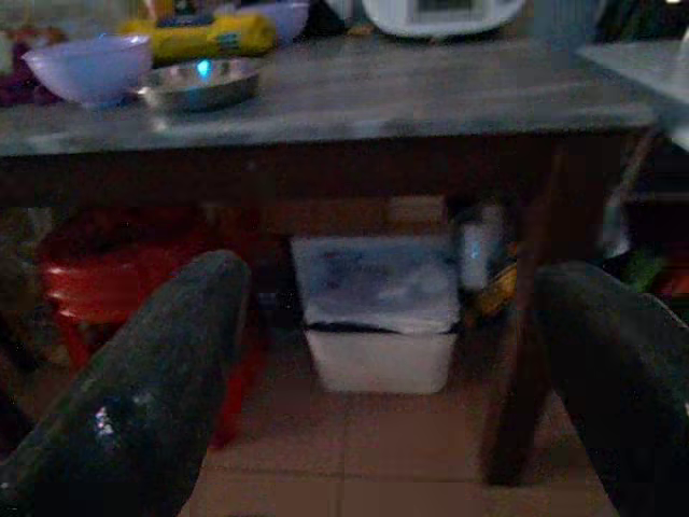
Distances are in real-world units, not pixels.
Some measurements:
What is the distance between pixel (543, 169) and pixel (390, 315), measured point to point?
Answer:
19.1 inches.
What is the distance between pixel (337, 389) and pixel (139, 313), measured point to point?
Answer:
37.9 inches.
What is the distance between pixel (454, 388) and pixel (556, 167), measured point to point?
Answer:
26.0 inches.
depth of pixel (454, 388)
Answer:
37.7 inches.
